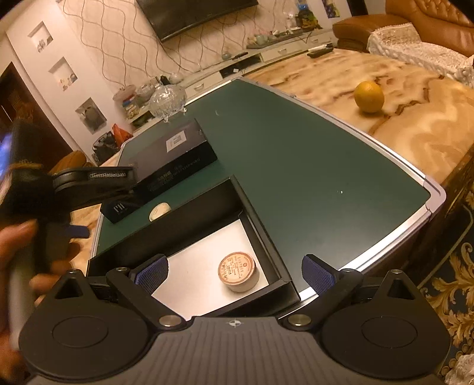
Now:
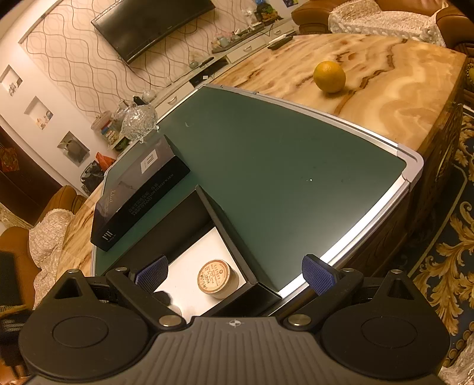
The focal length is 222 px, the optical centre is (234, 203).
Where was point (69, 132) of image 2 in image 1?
[89, 99]
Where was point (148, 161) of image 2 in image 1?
[175, 141]
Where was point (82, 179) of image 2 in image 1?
[94, 147]
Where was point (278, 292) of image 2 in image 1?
[299, 294]
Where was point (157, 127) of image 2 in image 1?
[184, 110]
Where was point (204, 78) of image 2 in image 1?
[235, 71]
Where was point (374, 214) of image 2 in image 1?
[396, 236]
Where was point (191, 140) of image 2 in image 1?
[220, 129]
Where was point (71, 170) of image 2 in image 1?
[84, 136]
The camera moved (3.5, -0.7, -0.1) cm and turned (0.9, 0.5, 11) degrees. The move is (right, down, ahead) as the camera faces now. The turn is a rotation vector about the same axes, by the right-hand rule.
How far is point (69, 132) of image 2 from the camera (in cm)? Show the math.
Same point in image 1: (89, 99)
Lens distortion: too large to triangulate
Depth: about 175.5 cm
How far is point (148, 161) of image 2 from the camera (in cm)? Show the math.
Same point in image 1: (175, 141)
Lens distortion: too large to triangulate
Depth: about 46.5 cm
